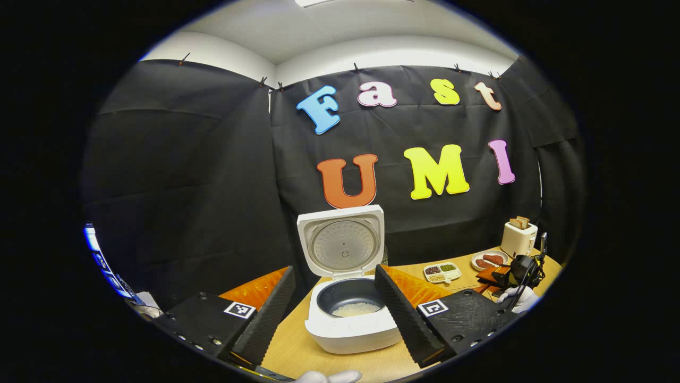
How far away from the viewer does the surface at (321,209) sit? Roughly is fine. ~84 centimeters
What distance separates the surface at (342,229) from the camera? Roughly is fine. ~43 centimeters
distance from camera to the surface at (364,115)? Roughly is fine. ~82 centimeters
Range to the surface at (321,113)? Roughly is fine. ~86 centimeters
Depth to the surface at (427,229), please. Roughly is fine. ~71 centimeters
Length of the straight line joining the surface at (364,115) and the surface at (427,229)? Roughly is fine. ~74 centimeters
